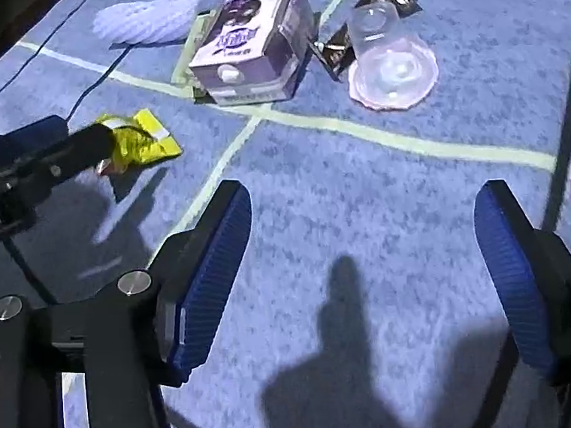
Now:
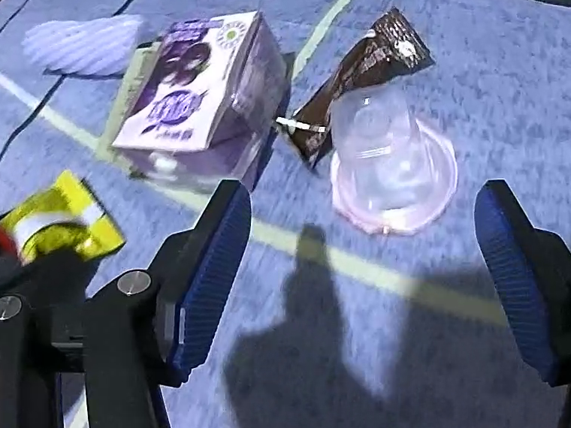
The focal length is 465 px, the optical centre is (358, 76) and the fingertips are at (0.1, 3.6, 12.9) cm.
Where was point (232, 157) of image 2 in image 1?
[279, 67]
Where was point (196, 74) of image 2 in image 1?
[250, 18]
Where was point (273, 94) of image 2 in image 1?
[305, 32]
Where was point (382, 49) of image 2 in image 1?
out of view
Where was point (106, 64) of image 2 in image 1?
[169, 31]
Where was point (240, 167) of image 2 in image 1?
[284, 76]
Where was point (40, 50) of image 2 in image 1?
[109, 26]
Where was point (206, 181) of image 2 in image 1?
[257, 89]
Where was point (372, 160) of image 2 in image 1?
[378, 66]
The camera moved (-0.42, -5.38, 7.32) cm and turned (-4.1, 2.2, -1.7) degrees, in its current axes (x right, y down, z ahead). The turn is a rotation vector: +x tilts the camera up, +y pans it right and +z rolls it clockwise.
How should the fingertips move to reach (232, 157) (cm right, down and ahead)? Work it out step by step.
Match in image 1: (279, 67)
Lens distortion: small
With the camera's turn undone = (279, 67) rotated by (4.1, -2.2, 1.7) degrees = (261, 31)
Parallax in y = 31 - 157 = -126 px
Pixels from centre = 31 - 76 = -45 px
Depth = (focal length * move down - pixels from centre * move ahead) / parallax = (465 * (-5.38) - (-45) * 7.32) / (-126) = (-2501.7 - (-329.4)) / (-126) = -2172.3 / (-126) = 17.2 cm
Right of the camera ≈ -4.9 cm
Down from the camera ≈ 3.1 cm
From the fingertips = (right, down, depth) - fingertips = (-4.9, 3.1, 17.2) - (0.1, 3.6, 12.9) = (-5.0, -0.5, 4.3) cm
Would the fingertips close on that exact spot? no
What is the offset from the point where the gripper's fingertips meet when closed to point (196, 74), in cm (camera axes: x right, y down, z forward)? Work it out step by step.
Match in image 1: (250, 18)
Lens distortion: small
With the camera's turn undone = (250, 18) rotated by (4.1, -2.2, 1.7) degrees = (232, -20)
Parallax in y = -20 - 74 = -94 px
Pixels from centre = -20 - 76 = -96 px
Depth = (focal length * move down - pixels from centre * move ahead) / parallax = (465 * (-5.38) - (-96) * 7.32) / (-94) = (-2501.7 - (-702.72)) / (-94) = -1798.98 / (-94) = 19.1 cm
Right of the camera ≈ -7.0 cm
Down from the camera ≈ -0.1 cm
From the fingertips = (right, down, depth) - fingertips = (-7.0, -0.1, 19.1) - (0.1, 3.6, 12.9) = (-7.1, -3.7, 6.2) cm
Would the fingertips close on that exact spot? no
